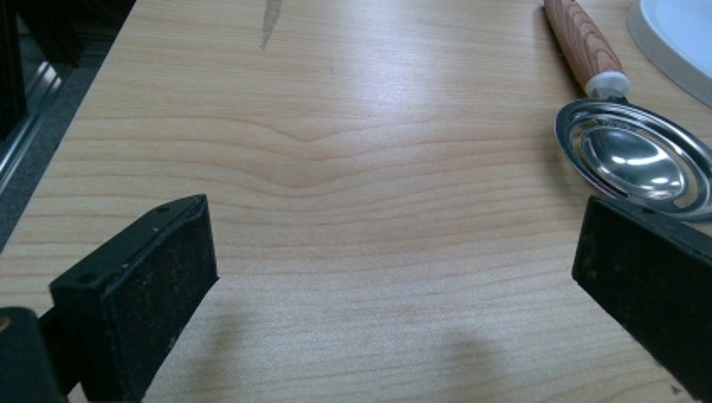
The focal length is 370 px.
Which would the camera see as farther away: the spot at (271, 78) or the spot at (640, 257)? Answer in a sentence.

Of the spot at (271, 78) and the spot at (640, 257), the more distant from the viewpoint is the spot at (271, 78).

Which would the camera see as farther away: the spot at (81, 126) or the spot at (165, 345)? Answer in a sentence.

Of the spot at (81, 126) and the spot at (165, 345), the more distant from the viewpoint is the spot at (81, 126).

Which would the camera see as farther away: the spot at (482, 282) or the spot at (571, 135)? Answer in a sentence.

Of the spot at (482, 282) and the spot at (571, 135), the more distant from the viewpoint is the spot at (571, 135).

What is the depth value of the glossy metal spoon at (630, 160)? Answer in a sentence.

From the viewpoint of this photo, the glossy metal spoon at (630, 160) is 0.155 m away.

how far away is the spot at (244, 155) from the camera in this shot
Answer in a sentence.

The depth of the spot at (244, 155) is 0.146 m.

